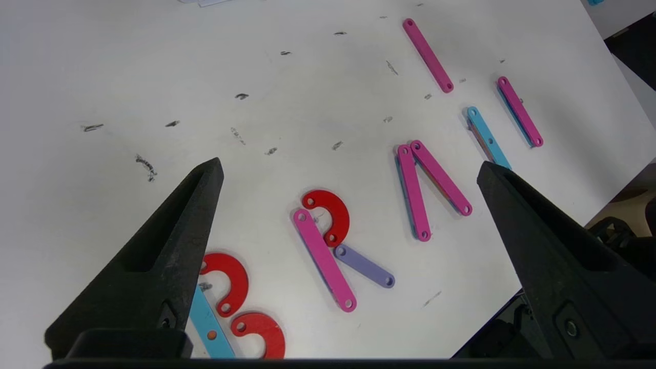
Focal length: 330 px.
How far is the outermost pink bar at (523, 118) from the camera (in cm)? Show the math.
Physical size: about 13.0 cm
Opposite edges: (500, 77), (539, 146)
Size in pixels = sqrt((539 - 500)^2 + (146 - 77)^2) = 79 px
Distance = focal length * physical size / size in pixels = 330 * 13.0 / 79 = 54.3 cm
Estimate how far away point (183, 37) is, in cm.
39.7
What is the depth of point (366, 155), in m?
0.438
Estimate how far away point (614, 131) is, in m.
0.621
